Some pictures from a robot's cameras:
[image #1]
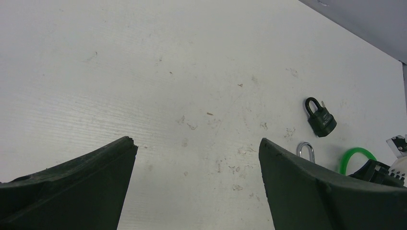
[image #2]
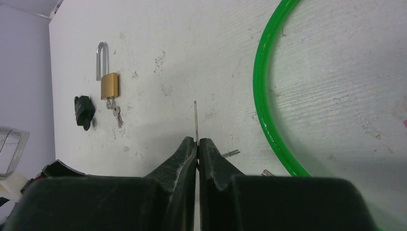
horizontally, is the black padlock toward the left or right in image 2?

left

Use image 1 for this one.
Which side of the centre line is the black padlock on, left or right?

right

